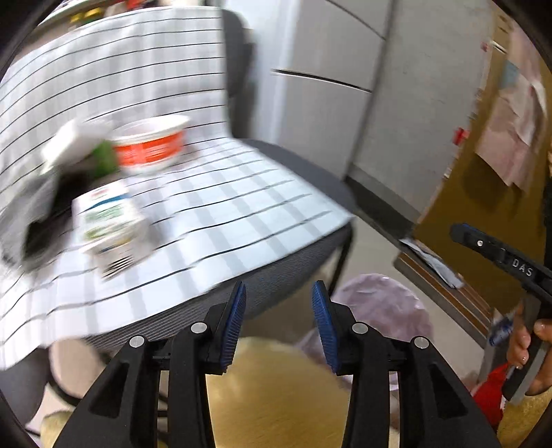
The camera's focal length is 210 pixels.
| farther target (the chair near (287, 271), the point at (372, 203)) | The point at (372, 203). |
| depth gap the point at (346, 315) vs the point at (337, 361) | 24mm. |
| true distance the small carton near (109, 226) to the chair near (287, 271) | 173mm. |
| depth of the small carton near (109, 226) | 145mm. |
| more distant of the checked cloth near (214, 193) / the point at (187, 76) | The point at (187, 76). |
